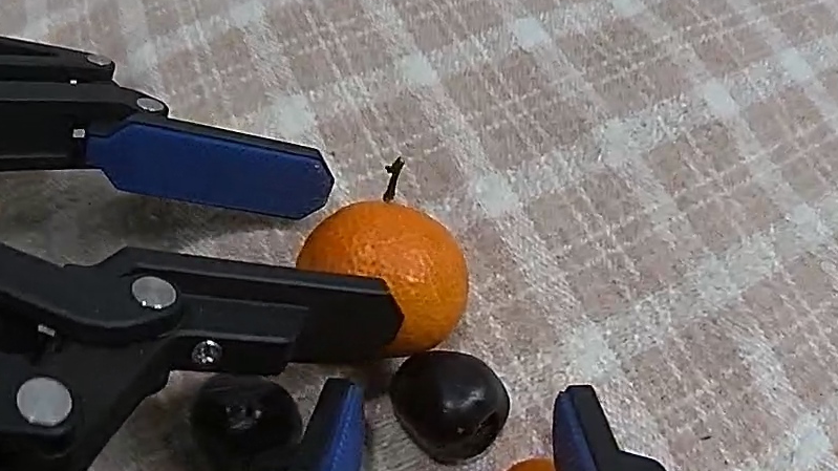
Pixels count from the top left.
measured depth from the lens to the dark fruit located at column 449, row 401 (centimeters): 13.0
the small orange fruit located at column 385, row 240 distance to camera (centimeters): 13.2
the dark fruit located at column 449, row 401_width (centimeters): 2.6
